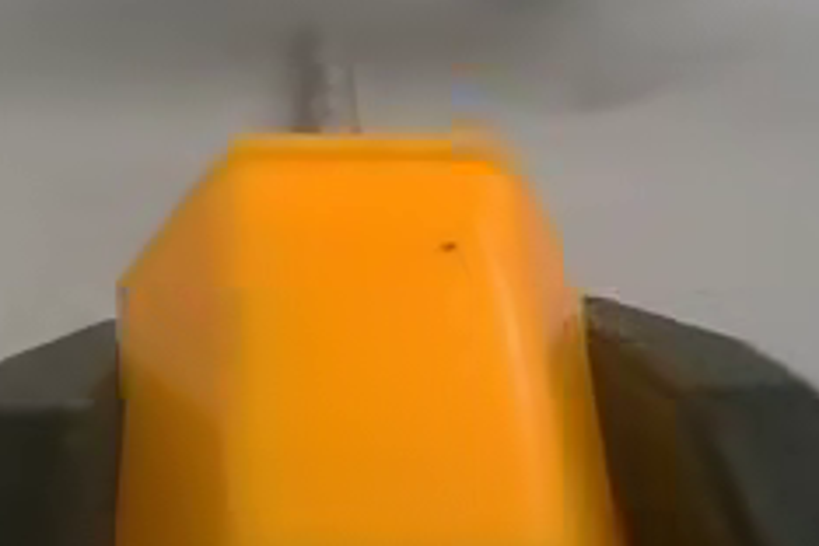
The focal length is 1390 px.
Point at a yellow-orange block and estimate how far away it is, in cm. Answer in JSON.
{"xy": [362, 474], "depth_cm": 7.4}
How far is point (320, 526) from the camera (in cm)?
7.2
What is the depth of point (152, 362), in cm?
8.7
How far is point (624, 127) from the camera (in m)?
0.125
